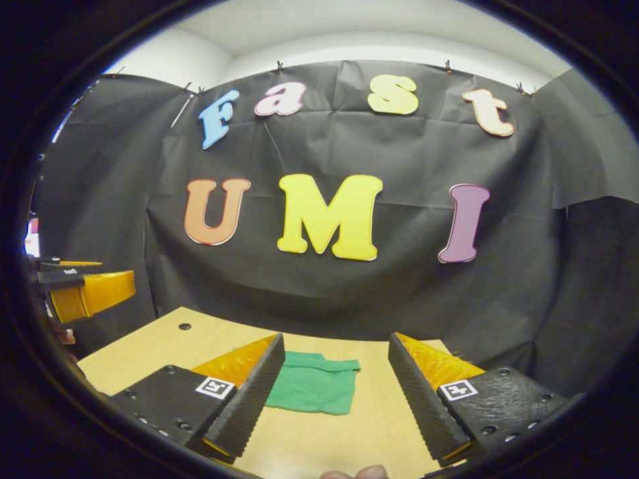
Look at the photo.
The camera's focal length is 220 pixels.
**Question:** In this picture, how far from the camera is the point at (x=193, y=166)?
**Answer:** About 0.805 m.

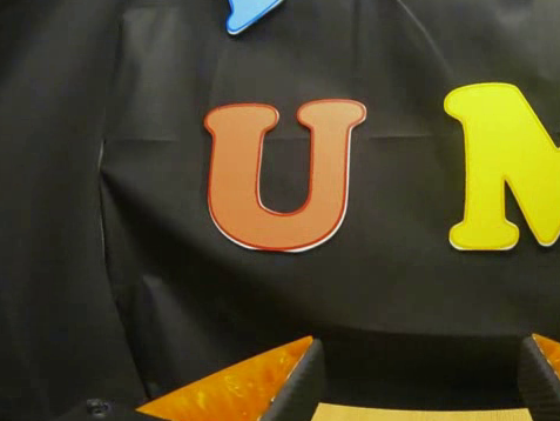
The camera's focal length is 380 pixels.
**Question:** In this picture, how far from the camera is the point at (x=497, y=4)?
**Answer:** About 0.418 m.

